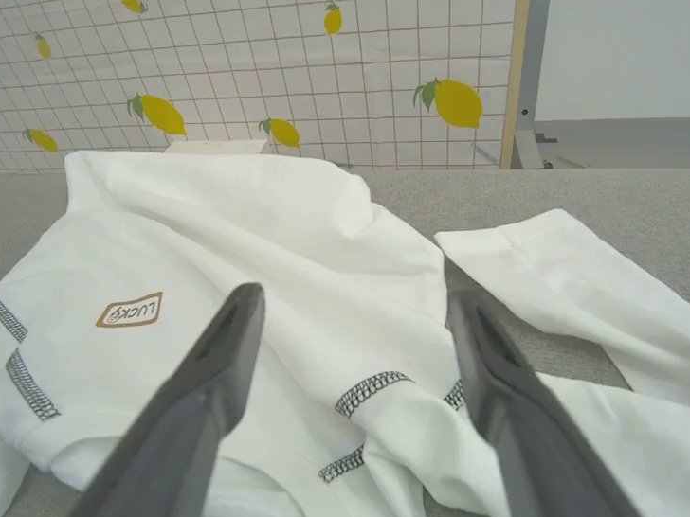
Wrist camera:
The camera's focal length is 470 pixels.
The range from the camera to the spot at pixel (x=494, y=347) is 89 mm.
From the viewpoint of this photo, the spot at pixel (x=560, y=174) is 361 mm away.
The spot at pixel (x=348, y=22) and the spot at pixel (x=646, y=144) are 686 mm apart.
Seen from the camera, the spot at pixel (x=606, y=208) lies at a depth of 314 mm.
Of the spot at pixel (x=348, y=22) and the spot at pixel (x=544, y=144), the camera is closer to the spot at pixel (x=348, y=22).
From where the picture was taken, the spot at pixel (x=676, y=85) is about 892 mm away.
